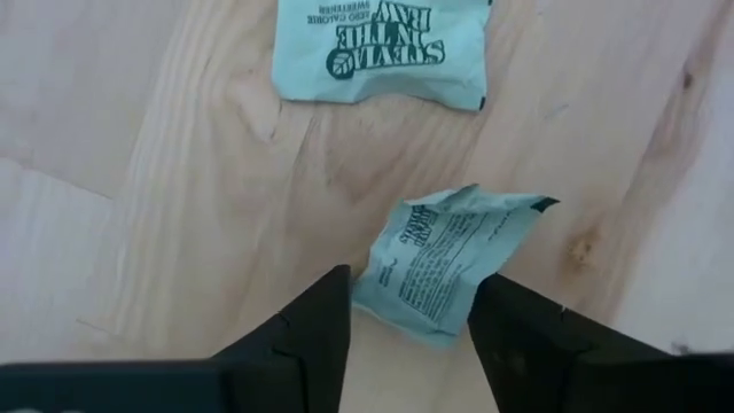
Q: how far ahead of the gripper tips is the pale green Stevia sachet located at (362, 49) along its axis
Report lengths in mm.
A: 17
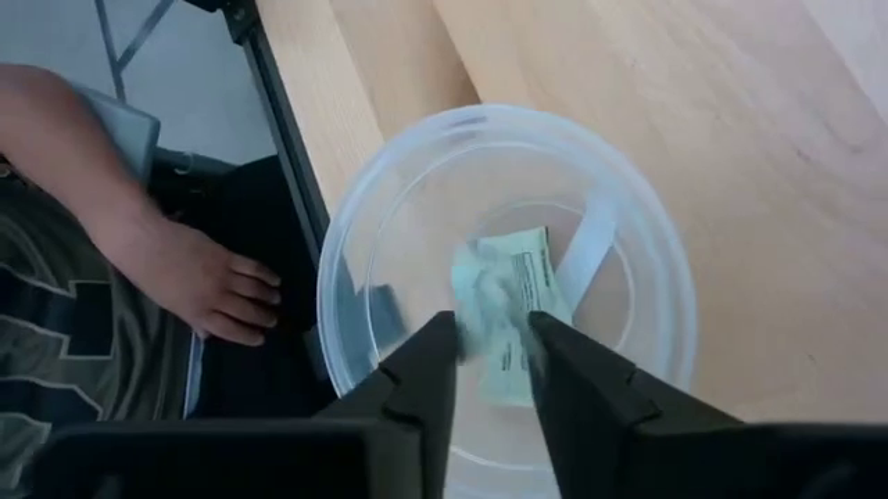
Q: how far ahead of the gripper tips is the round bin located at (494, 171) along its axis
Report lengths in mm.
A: 72
